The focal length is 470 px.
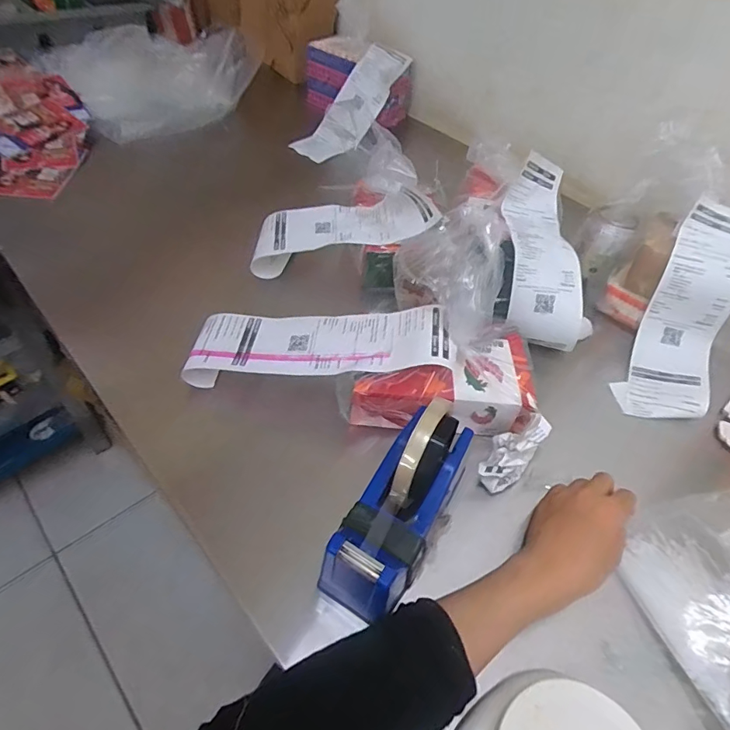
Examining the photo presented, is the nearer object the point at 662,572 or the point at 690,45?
the point at 662,572

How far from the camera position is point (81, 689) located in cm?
111.6

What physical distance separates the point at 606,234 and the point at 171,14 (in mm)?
1097

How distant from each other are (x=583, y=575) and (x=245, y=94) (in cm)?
98.2

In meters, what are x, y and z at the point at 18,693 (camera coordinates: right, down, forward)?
(-0.787, 0.744, 1.061)

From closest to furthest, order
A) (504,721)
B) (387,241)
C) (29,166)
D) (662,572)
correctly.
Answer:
1. (504,721)
2. (662,572)
3. (387,241)
4. (29,166)

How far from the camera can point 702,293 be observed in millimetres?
524

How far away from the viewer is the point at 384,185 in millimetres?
518

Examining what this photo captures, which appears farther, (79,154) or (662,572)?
(79,154)

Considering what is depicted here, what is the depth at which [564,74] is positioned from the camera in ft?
2.48

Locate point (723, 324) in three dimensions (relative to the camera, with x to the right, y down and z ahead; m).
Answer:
(0.407, -0.046, 0.532)

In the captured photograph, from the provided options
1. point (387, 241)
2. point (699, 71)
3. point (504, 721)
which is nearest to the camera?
point (504, 721)

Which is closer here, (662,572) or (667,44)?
(662,572)

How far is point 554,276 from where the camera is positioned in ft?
1.68

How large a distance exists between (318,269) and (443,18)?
1.750 ft

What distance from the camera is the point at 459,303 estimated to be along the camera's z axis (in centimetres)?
42.1

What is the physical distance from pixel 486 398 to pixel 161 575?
1.15m

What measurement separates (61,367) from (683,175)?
120.2 cm

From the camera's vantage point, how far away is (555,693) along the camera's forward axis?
310 mm

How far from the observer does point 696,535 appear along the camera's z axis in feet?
1.30

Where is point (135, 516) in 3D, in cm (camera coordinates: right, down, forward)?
(-60.9, 40.1, 124.1)

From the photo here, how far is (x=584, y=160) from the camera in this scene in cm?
80.7

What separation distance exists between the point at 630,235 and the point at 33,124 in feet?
3.04
